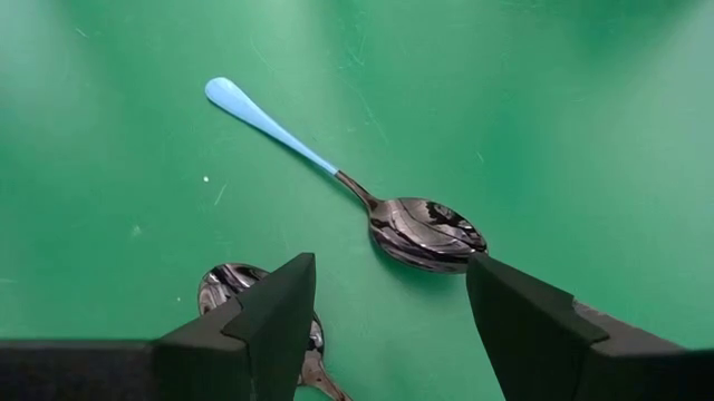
side offset from the jaws to the blue-handled spoon at <418, 232>:
Right: 2 centimeters
the blue-handled spoon at <418, 232> forward separation from the gripper tips along the approach axis:
7 centimeters
